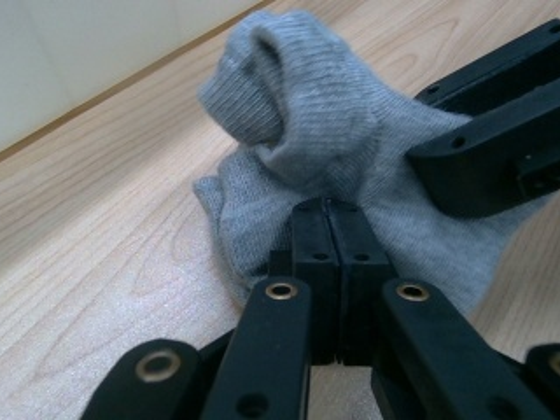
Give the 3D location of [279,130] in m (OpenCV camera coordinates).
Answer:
(0.000, -0.017, 0.082)

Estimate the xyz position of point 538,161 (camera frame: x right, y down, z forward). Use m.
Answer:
(0.052, -0.010, 0.075)

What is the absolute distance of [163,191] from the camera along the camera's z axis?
0.448 ft

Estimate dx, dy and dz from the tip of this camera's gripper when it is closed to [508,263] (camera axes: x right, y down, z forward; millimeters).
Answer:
(64, 10, 11)

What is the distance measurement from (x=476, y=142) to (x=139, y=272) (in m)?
0.099

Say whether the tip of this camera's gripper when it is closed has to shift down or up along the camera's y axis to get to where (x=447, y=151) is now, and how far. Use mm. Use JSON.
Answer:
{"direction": "up", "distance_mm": 20}

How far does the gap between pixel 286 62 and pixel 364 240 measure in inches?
1.46

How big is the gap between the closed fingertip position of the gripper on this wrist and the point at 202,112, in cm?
8.1

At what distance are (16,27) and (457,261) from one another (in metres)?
0.144

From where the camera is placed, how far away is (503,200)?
0.085 meters

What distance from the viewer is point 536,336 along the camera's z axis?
11.0cm

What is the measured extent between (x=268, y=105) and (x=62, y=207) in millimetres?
92

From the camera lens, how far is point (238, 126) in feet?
0.272

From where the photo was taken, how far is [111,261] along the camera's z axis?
0.393ft

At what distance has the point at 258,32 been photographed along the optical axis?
0.074 m

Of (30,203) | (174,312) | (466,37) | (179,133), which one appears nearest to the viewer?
(174,312)

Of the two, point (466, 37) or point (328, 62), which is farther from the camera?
point (466, 37)

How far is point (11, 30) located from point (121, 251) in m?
0.076

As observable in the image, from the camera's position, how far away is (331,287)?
6.3 centimetres

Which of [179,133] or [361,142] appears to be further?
[179,133]

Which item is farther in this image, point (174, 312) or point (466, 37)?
point (466, 37)

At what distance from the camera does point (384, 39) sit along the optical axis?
0.199 m

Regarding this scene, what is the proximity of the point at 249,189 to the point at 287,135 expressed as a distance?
1.9 centimetres

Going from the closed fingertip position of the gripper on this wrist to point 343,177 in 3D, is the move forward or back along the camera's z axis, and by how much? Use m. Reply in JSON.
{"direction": "back", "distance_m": 0.029}

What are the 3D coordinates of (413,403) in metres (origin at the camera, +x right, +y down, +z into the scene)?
(0.020, 0.028, 0.055)

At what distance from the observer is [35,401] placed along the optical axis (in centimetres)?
9.7

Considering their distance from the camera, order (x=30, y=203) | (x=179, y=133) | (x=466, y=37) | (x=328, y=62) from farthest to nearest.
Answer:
(x=466, y=37) > (x=179, y=133) > (x=30, y=203) > (x=328, y=62)
